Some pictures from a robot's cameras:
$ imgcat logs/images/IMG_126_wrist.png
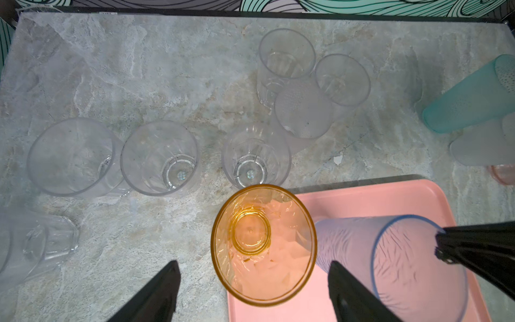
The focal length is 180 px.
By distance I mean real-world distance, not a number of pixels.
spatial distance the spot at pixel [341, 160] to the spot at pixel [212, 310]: 29.7 cm
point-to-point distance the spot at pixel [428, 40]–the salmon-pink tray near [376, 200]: 40.8 cm
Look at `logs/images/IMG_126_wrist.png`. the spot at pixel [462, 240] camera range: 14.4 cm
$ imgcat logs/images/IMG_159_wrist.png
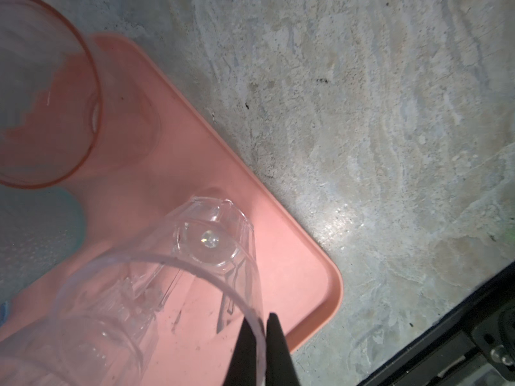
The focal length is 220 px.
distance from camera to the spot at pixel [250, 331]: 7.9 cm
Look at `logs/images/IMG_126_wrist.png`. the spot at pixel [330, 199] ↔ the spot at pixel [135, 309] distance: 29.2 cm
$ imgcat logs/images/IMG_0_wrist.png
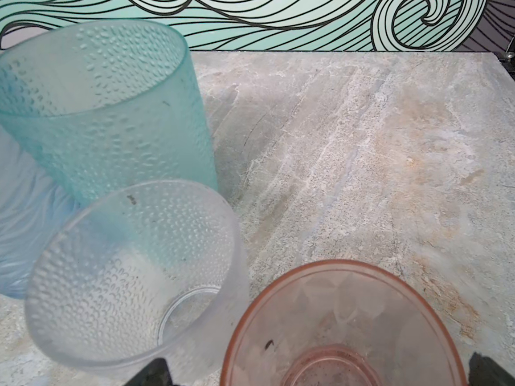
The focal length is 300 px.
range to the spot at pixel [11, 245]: 17.6 cm
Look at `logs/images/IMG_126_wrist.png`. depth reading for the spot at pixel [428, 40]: 42.6 cm
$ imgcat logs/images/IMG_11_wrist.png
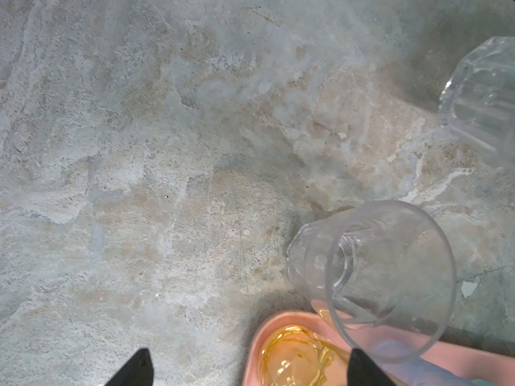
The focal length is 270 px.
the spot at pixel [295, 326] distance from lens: 22.1 cm
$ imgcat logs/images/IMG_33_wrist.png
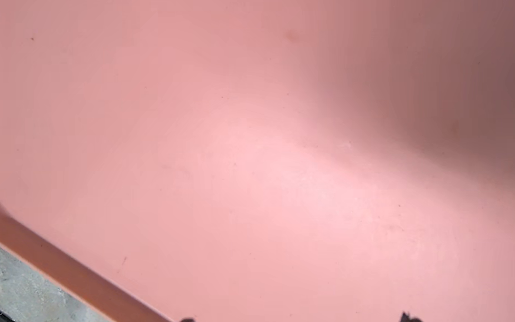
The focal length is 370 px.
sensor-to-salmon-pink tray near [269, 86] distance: 14.9 cm
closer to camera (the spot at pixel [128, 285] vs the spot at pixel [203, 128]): the spot at pixel [203, 128]
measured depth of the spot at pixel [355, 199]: 15.0 cm
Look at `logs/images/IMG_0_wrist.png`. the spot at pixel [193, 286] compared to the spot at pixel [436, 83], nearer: the spot at pixel [193, 286]
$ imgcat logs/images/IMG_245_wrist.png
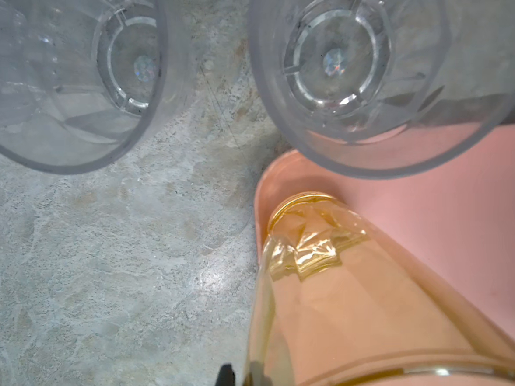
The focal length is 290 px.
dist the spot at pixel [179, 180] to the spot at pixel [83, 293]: 12.3 cm
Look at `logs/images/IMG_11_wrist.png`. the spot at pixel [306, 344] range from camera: 22.3 cm
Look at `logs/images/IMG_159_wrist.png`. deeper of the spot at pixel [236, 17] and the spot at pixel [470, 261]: the spot at pixel [470, 261]
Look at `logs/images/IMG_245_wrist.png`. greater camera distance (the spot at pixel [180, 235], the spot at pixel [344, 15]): the spot at pixel [180, 235]
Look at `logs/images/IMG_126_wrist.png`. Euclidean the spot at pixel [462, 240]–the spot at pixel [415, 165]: 23.9 cm
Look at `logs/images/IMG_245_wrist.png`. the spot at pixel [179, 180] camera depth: 19.5 cm
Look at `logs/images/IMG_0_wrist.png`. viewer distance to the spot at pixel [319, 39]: 41.4 cm
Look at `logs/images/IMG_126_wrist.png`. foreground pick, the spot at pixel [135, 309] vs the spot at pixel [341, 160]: the spot at pixel [135, 309]
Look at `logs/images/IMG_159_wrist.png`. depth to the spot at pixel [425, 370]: 19.9 cm
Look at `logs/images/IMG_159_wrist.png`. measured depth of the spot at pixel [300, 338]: 18.7 cm
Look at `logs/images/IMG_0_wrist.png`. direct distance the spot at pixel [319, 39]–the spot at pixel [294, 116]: 17.9 cm
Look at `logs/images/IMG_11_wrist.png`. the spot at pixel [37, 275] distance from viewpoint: 19.0 cm
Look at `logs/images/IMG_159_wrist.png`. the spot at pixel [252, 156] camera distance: 17.6 cm
